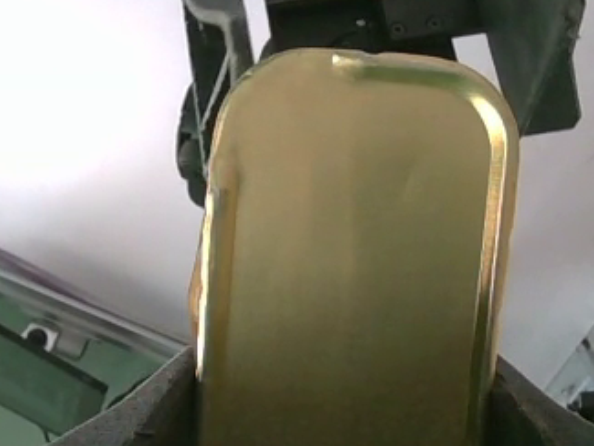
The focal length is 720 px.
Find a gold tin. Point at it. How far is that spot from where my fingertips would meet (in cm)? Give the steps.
Where the fingertips would meet: at (338, 360), depth ~ 14.9 cm
Gold tin: at (348, 284), depth ~ 11.9 cm
Ahead = object depth - fingertip depth = 11.9 - 14.9 = -3.0 cm
Right of the fingertips ~ 0.2 cm
Down from the fingertips ~ -1.6 cm
Total distance = sqrt(ahead**2 + right**2 + down**2) = sqrt((-3.0)**2 + 0.2**2 + (-1.6)**2) = 3.4 cm
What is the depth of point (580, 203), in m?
0.791
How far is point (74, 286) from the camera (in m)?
0.809
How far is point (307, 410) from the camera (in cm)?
12.0
